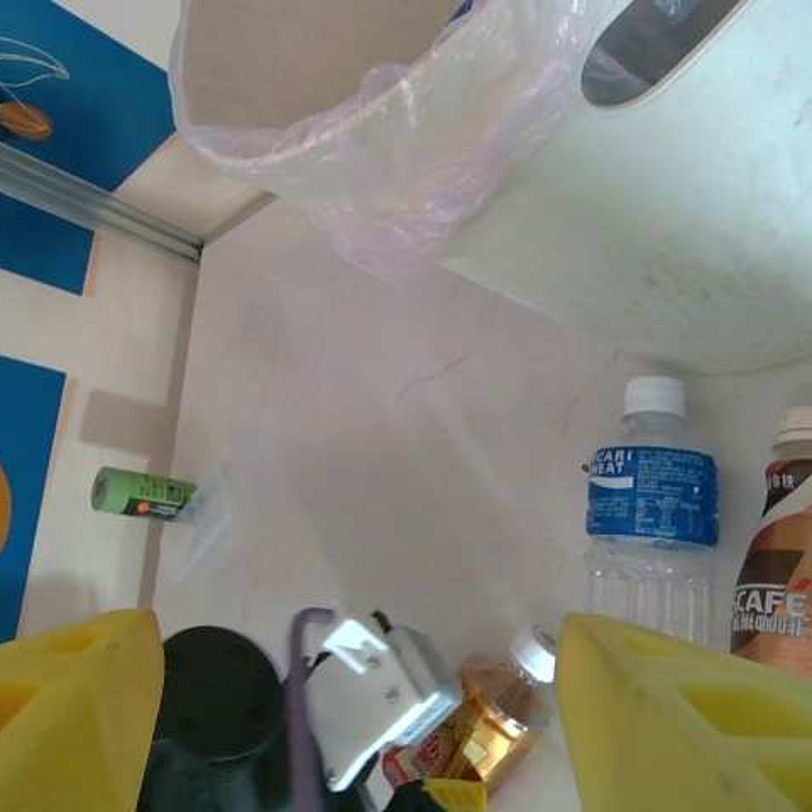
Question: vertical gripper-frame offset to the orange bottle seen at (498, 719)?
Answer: Down 256 mm

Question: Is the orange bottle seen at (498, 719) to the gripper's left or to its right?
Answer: Right

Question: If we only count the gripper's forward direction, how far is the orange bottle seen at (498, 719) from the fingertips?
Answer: Approx. 187 mm

